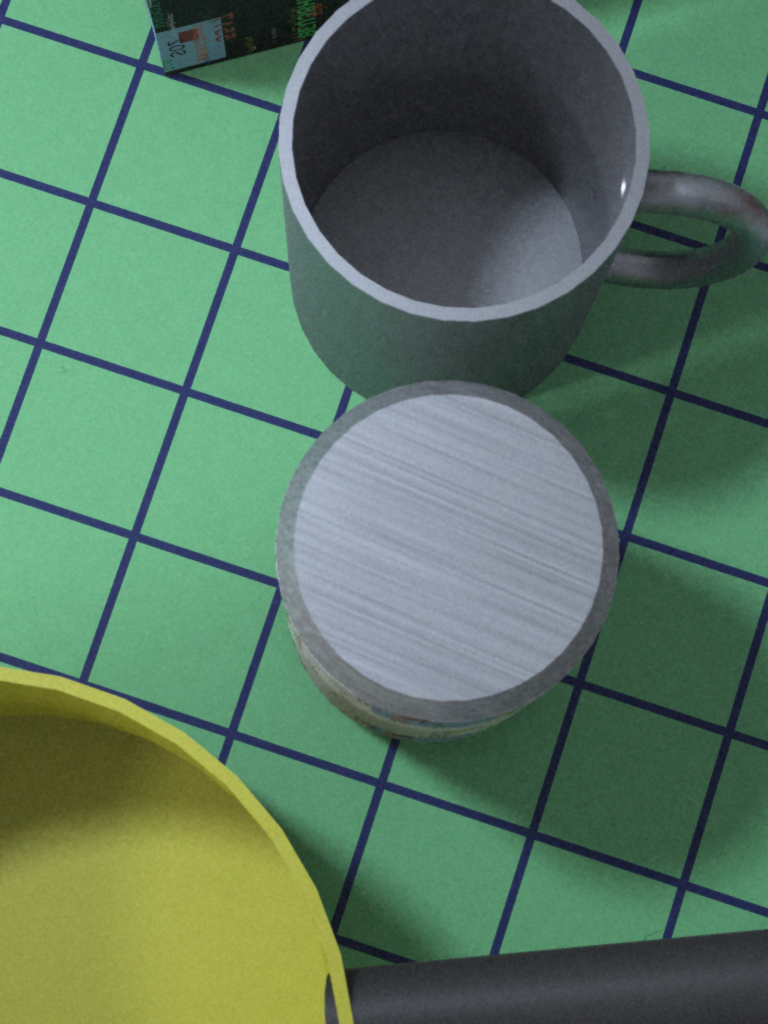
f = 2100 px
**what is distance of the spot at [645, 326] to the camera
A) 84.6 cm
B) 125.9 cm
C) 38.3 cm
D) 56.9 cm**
D)

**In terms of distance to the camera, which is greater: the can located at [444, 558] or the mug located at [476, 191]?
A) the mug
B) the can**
A)

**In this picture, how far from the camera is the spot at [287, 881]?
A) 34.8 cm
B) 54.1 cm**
B)

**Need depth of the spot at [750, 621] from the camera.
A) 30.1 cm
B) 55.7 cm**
B)

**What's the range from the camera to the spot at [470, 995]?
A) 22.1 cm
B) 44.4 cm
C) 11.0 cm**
B)

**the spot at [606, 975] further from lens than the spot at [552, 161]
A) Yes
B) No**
B)

